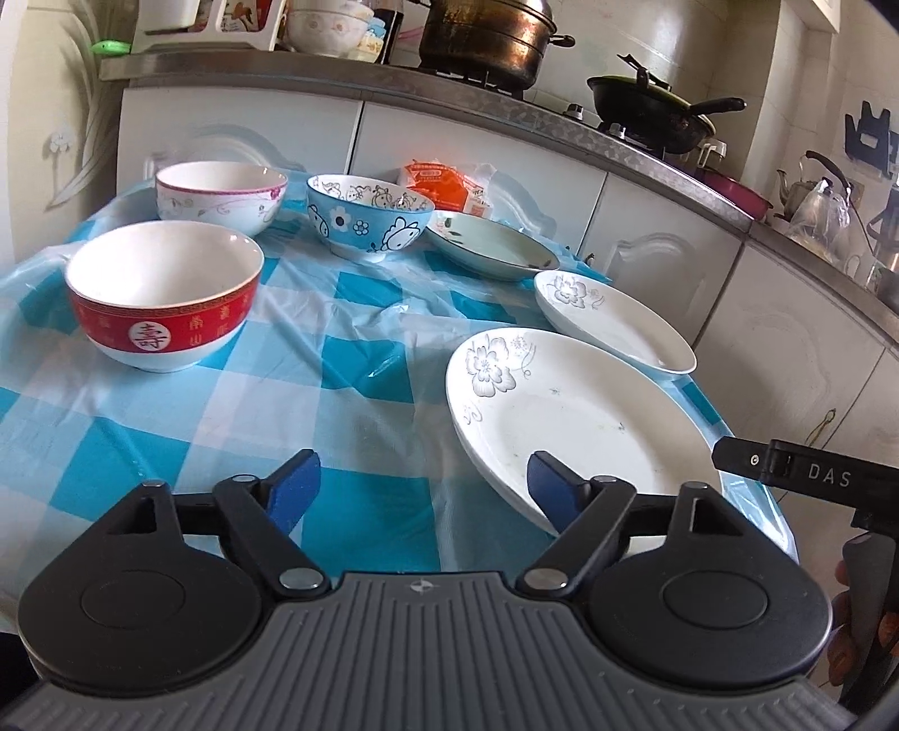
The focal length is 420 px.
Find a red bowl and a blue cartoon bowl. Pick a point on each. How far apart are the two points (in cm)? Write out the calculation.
Red bowl: at (162, 292), depth ≈ 21.5 cm
Blue cartoon bowl: at (371, 217), depth ≈ 31.9 cm
Offset in the image plane ≈ 13.6 cm
Depth offset = 31.9 − 21.5 = 10.4 cm
Total distance = √(offset in the image plane² + depth offset²) = √(13.6² + 10.4²) = 17.1 cm
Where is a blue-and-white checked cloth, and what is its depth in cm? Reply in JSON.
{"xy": [336, 370], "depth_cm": 23.3}
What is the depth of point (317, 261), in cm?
34.9
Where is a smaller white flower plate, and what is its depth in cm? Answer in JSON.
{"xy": [613, 319], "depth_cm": 42.8}
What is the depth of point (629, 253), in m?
0.689
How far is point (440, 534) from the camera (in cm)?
16.2
